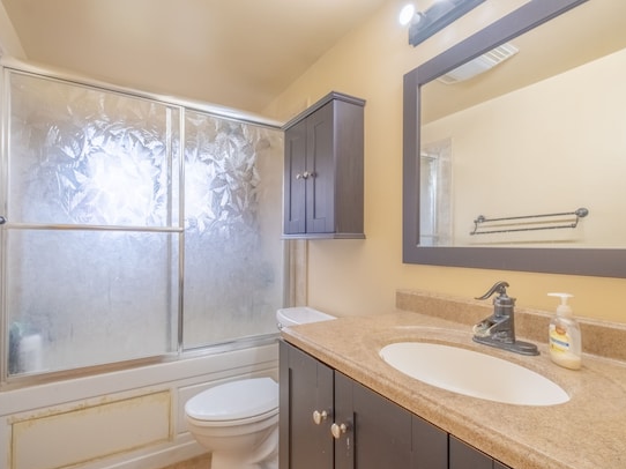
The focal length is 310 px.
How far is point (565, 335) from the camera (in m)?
0.692
